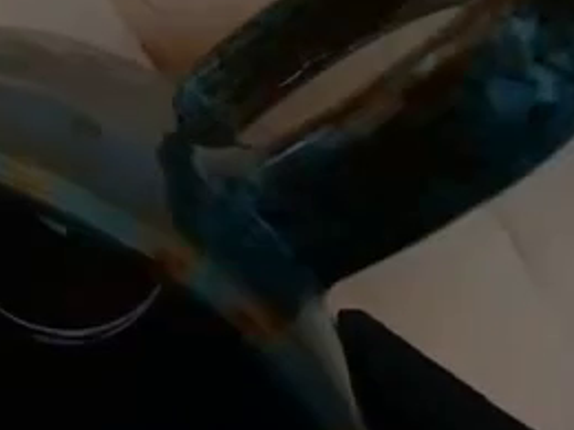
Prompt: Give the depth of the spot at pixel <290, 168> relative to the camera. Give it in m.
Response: Approximately 0.072 metres.

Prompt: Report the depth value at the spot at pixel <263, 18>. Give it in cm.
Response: Approximately 11.8 centimetres.

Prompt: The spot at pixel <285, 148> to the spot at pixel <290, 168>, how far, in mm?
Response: Approximately 2 millimetres.

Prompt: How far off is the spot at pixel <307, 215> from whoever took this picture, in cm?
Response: Approximately 7.3 centimetres.

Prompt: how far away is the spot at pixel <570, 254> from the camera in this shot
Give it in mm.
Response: Approximately 162 millimetres.

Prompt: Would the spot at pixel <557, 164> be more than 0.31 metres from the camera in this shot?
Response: No.

